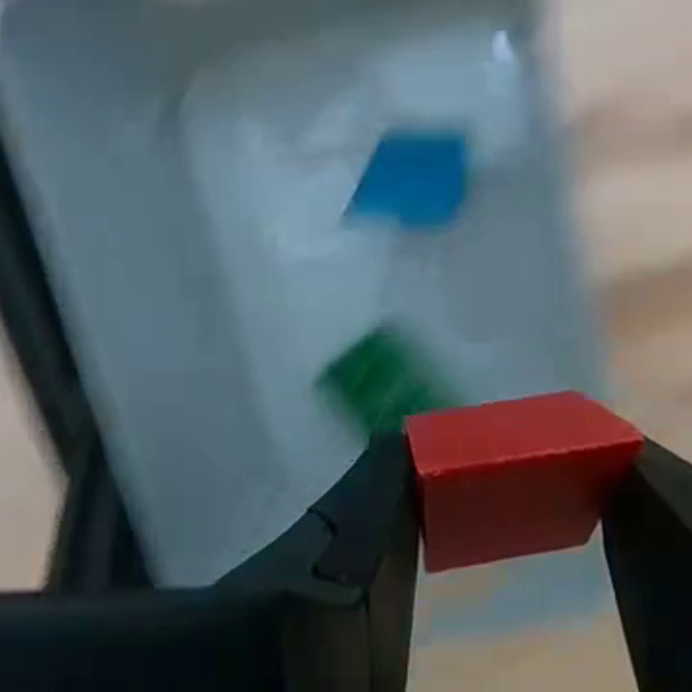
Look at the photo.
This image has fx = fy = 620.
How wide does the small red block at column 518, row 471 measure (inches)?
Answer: 1.2 in.
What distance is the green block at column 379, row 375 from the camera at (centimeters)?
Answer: 24.0 cm.
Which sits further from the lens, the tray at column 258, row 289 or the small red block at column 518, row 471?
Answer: The tray.
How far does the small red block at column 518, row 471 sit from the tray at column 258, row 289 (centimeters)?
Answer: 18.1 cm.
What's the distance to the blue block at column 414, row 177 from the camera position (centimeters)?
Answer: 22.2 cm.
